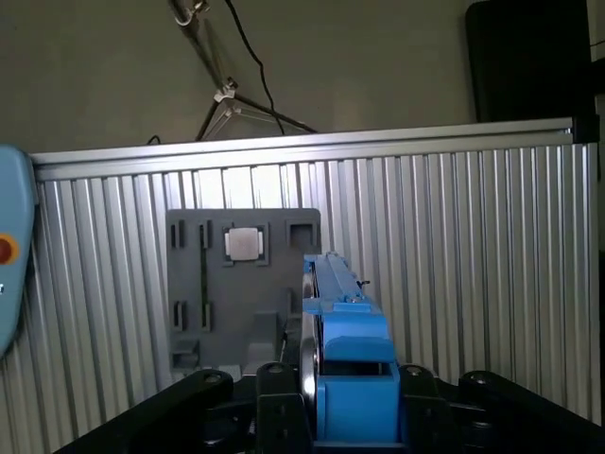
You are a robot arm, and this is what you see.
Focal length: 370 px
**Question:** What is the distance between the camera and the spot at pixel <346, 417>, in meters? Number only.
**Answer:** 0.093

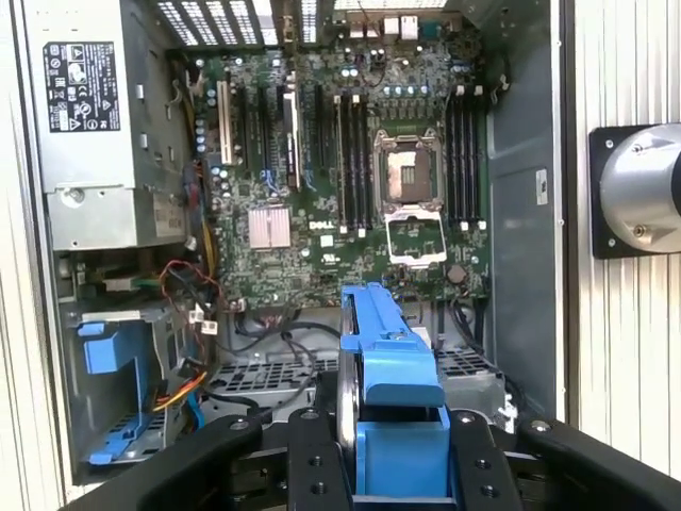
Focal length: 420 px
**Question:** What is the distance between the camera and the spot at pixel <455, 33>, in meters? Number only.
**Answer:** 0.445

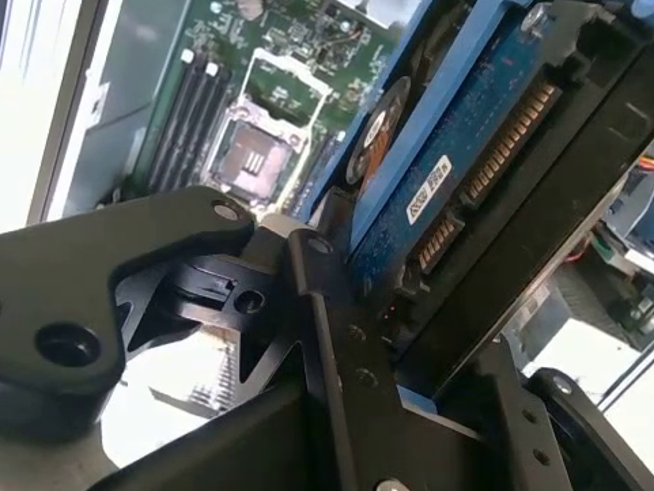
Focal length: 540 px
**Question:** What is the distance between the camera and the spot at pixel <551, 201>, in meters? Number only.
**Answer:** 0.088

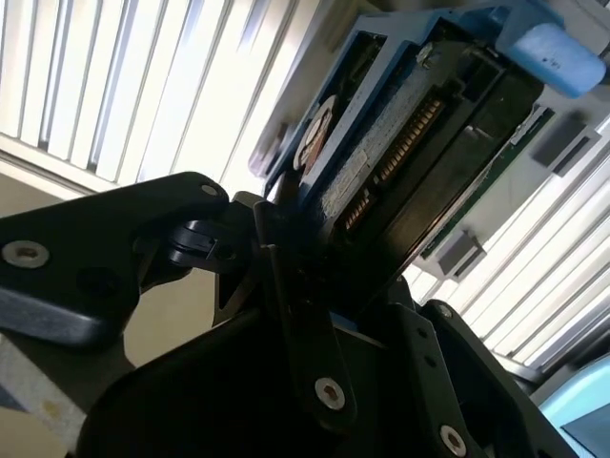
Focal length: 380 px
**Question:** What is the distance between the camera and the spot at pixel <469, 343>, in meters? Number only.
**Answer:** 0.102

